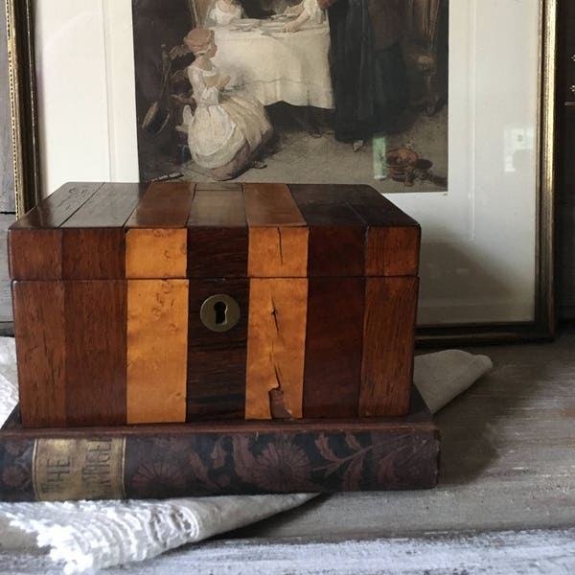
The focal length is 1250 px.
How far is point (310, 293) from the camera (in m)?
0.570
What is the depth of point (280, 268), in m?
0.566
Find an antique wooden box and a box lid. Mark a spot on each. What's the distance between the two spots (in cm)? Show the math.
Antique wooden box: pixel (213, 303), depth ≈ 56.7 cm
Box lid: pixel (213, 231), depth ≈ 56.0 cm
Difference across the image ≈ 3.2 cm
Depth difference = 56.7 - 56.0 = 0.7 cm
Total distance = √(difference across the image² + depth difference²) = √(3.2² + 0.7²) = 3.3 cm
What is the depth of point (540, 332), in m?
0.800
